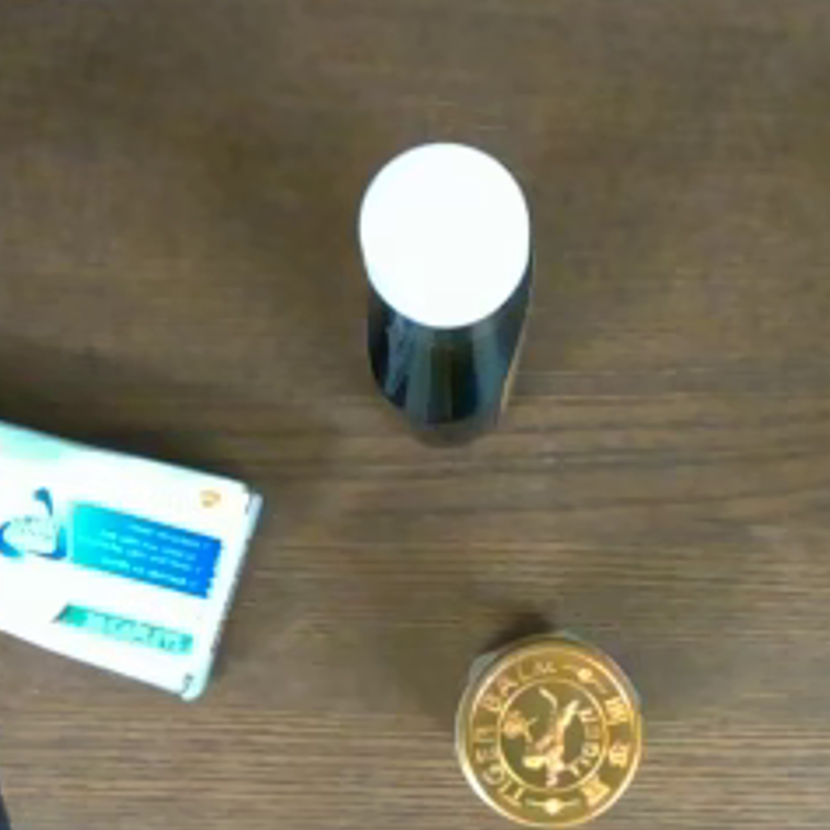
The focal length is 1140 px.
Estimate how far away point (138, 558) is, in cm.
26.2
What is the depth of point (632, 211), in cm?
32.1
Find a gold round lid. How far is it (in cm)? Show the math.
Position in the image: (551, 709)
Opposite edges: (507, 648), (592, 818)
Size in the image = √((592 - 507)² + (818 - 648)²) = 190 px
True size ≈ 4.0 cm
Distance from the camera = focal length × true size / size in the image = 1140 × 4.0 / 190 = 24.0 cm
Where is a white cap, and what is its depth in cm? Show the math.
Position in the image: (443, 201)
Opposite edges: (446, 145), (446, 327)
Size in the image = 327 - 145 = 182 px
True size ≈ 3.2 cm
Distance from the camera = focal length × true size / size in the image = 1140 × 3.2 / 182 = 20.0 cm
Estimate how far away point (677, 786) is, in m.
0.292
